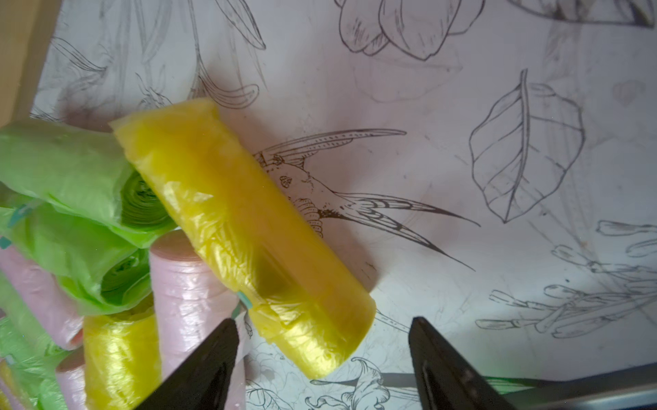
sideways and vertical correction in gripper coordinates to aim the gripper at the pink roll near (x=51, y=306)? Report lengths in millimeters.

Shift 229 millimeters left and 73 millimeters down.

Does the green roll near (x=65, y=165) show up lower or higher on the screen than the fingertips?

The green roll near (x=65, y=165) is higher in the image.

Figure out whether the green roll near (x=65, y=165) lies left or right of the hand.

Left!

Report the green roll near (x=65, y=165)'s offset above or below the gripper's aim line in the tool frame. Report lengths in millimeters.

It's 45 millimeters up.

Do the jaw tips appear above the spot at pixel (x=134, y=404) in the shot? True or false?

True.

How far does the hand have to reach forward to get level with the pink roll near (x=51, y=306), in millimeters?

I'd say 72 millimeters.

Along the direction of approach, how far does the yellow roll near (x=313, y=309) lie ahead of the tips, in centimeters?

Something like 1.0 centimeters.

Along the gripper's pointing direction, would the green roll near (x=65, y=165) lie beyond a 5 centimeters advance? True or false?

True.

